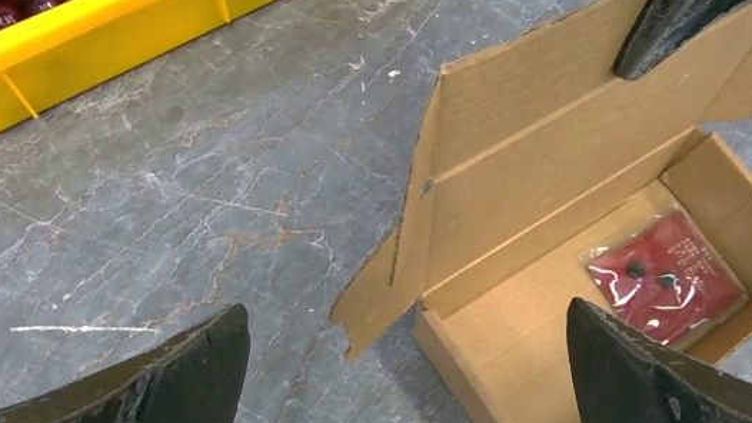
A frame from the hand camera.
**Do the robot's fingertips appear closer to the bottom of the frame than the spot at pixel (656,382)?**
nope

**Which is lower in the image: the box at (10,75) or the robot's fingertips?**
the robot's fingertips

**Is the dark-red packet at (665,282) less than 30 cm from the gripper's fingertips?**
yep

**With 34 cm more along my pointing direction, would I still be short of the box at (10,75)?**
nope

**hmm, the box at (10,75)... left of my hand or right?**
left

